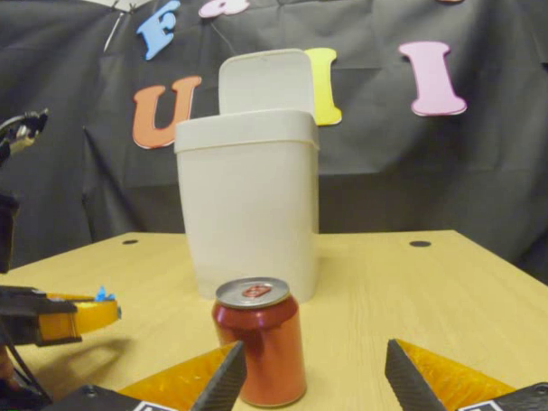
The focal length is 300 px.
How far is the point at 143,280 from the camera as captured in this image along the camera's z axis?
1.698 ft

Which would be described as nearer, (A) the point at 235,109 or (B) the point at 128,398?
(B) the point at 128,398

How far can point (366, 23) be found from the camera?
744 mm

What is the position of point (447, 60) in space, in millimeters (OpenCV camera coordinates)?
(488, -502, 639)

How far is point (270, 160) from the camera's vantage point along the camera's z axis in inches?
14.44

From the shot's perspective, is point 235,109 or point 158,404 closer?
point 158,404

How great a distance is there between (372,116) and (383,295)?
590mm

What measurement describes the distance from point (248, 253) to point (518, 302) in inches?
15.61

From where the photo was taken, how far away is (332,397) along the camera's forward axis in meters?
0.187

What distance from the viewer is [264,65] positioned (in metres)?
0.514

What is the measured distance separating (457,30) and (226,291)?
101.3cm

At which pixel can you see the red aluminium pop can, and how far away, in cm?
[260,341], 16.8 cm

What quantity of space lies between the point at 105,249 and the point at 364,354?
0.842 metres

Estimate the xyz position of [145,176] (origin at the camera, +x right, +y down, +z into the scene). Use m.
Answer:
(-0.487, -0.126, 1.010)

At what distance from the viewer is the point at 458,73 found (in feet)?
2.078

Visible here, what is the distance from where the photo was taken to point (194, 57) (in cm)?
95.1

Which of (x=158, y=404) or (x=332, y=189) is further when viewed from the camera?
(x=332, y=189)

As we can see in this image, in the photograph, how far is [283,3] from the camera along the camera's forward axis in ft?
2.741
